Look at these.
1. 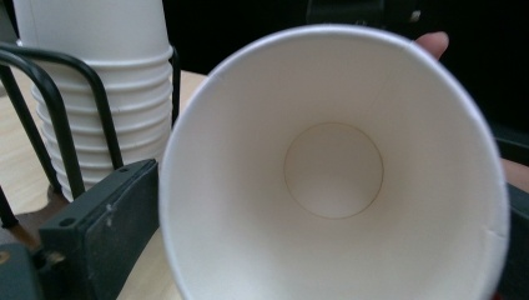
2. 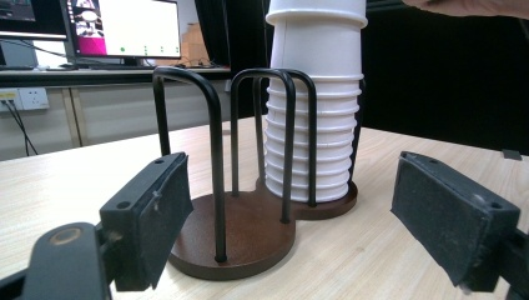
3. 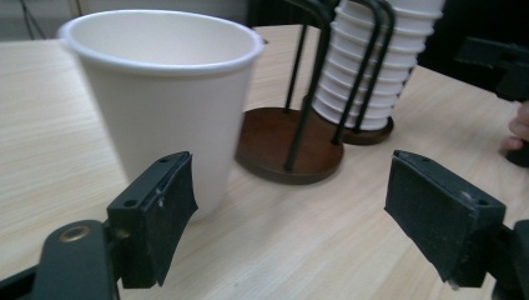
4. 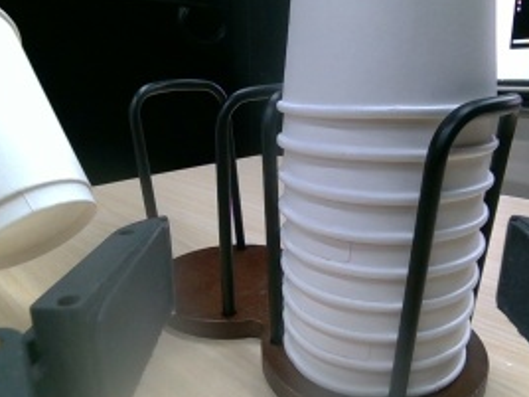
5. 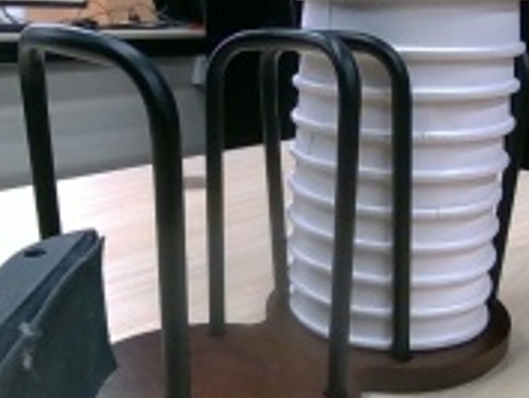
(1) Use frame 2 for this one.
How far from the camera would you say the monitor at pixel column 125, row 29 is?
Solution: 1523 millimetres
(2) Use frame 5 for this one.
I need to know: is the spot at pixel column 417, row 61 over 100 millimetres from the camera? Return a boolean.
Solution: true
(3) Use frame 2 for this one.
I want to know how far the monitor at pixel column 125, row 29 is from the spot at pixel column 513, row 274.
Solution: 1831 millimetres
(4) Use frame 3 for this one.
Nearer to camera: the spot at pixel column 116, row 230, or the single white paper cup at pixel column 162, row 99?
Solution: the spot at pixel column 116, row 230
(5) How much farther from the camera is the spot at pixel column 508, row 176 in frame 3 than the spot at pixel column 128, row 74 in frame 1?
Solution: 109 millimetres
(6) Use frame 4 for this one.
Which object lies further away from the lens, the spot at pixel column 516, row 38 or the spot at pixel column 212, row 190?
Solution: the spot at pixel column 516, row 38
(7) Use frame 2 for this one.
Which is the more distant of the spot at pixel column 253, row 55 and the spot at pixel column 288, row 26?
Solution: the spot at pixel column 253, row 55
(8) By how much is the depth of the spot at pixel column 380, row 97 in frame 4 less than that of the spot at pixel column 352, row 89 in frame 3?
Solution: 87 millimetres
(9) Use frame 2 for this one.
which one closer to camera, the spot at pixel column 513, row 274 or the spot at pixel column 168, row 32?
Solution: the spot at pixel column 513, row 274
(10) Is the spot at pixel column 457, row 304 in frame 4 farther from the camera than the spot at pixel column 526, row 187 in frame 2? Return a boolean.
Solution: false
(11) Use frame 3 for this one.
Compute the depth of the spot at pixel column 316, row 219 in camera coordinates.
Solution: 190 millimetres
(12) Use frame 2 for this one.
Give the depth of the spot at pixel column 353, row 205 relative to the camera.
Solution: 259 millimetres
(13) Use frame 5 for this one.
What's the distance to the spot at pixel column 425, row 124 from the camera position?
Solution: 220 millimetres
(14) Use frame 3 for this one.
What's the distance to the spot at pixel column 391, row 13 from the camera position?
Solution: 205 millimetres
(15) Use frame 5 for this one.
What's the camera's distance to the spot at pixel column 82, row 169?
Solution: 1664 millimetres
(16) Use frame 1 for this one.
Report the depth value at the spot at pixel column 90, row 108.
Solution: 159 millimetres
